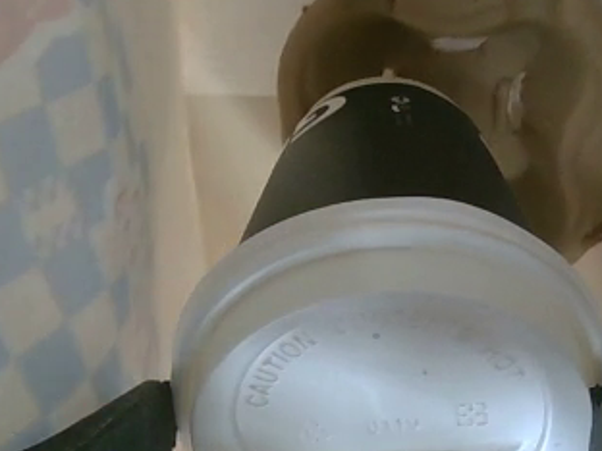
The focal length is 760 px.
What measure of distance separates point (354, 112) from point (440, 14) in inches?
2.41

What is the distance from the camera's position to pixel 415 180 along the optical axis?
0.500 ft

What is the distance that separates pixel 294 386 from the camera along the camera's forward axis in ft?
0.43

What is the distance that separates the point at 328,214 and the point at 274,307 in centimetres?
1.8

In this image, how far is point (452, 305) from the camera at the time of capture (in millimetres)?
122

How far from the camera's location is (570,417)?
0.13 m

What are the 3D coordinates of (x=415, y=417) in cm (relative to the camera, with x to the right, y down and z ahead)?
(2.1, 3.5, 13.3)

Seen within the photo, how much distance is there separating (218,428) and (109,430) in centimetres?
2.5

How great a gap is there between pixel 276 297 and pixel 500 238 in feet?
0.13

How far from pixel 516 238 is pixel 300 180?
0.176ft

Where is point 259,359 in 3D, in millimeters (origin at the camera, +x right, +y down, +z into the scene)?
(-7, 23, 130)

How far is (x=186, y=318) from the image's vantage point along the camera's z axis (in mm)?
140

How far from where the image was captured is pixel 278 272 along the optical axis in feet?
0.43

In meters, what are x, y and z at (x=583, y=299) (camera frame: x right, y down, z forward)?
(0.052, 0.013, 0.133)

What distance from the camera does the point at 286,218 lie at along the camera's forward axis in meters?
0.13

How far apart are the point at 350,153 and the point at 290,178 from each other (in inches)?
0.57

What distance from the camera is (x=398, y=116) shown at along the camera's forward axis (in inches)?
7.47

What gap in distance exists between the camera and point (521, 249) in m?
0.13
